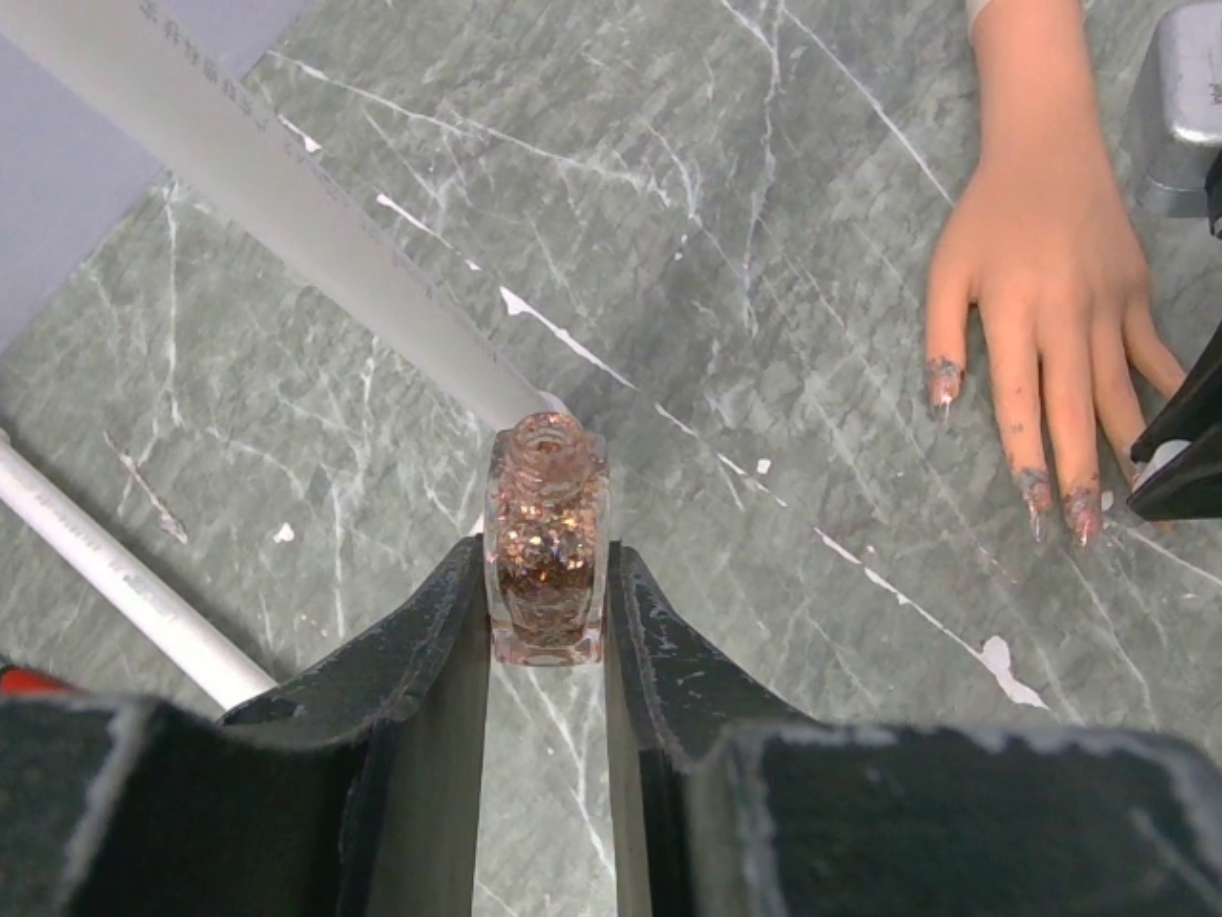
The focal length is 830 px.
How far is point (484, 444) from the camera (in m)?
0.43
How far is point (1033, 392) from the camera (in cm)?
33.9
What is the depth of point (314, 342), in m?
0.48
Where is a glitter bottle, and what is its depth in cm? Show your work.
Position in the image: (548, 467)
Edge pixels: (546, 413), (546, 663)
Apparent size = 663 − 413 = 250 px
Physical size ≈ 4.4 cm
Distance from the camera = focal length × physical size / apparent size = 830 × 4.4 / 250 = 14.6 cm
